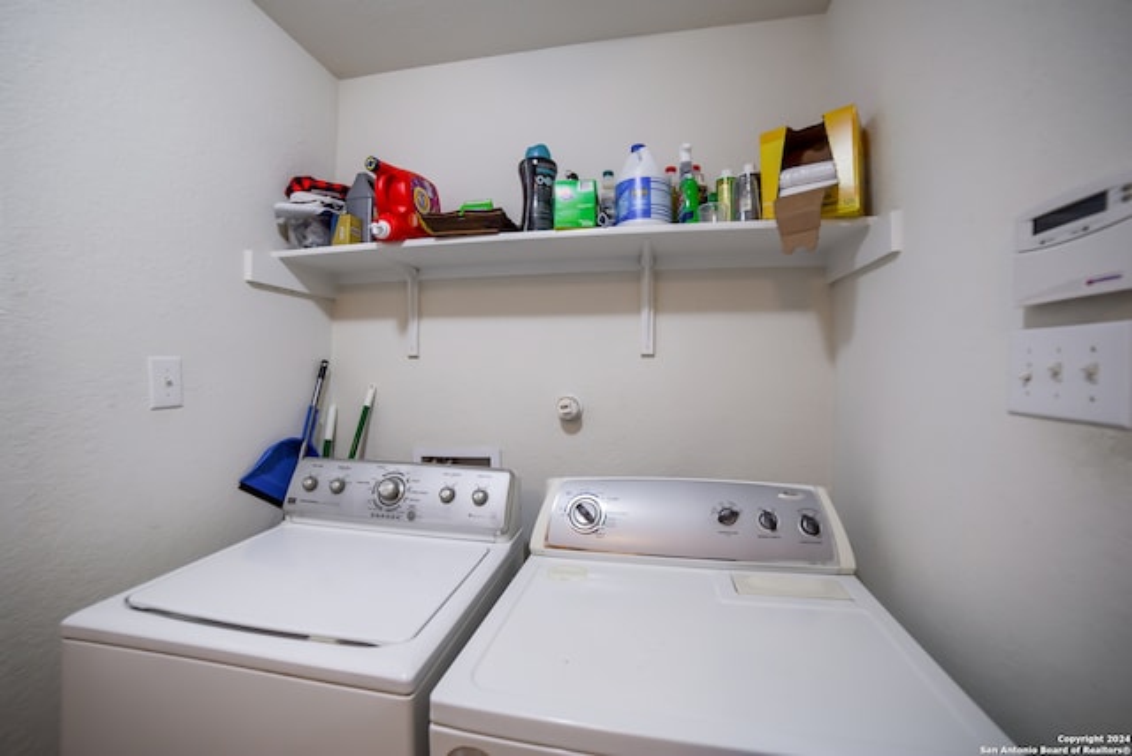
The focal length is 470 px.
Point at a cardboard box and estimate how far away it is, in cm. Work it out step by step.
Location: (807, 153)
Edges: (782, 248), (846, 105)
Size in the image = sqrt((846 - 782)**2 + (248 - 105)**2) = 157 px
Real size ~ 35.0 cm
Distance = focal length * real size / size in the image = 470 * 35.0 / 157 = 104.8 cm
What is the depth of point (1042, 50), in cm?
68.1
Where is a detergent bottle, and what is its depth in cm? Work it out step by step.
Location: (400, 200)
Edges: (391, 165), (407, 238)
Size in the image = sqrt((407 - 391)**2 + (238 - 165)**2) = 75 px
Real size ~ 20.3 cm
Distance = focal length * real size / size in the image = 470 * 20.3 / 75 = 127.2 cm
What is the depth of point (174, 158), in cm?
113.5
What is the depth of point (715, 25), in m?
1.361
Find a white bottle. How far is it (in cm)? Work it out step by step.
Location: (642, 190)
Edges: (637, 144), (648, 222)
Size in the image = sqrt((648 - 637)**2 + (222 - 144)**2) = 79 px
Real size ~ 19.5 cm
Distance = focal length * real size / size in the image = 470 * 19.5 / 79 = 116.0 cm
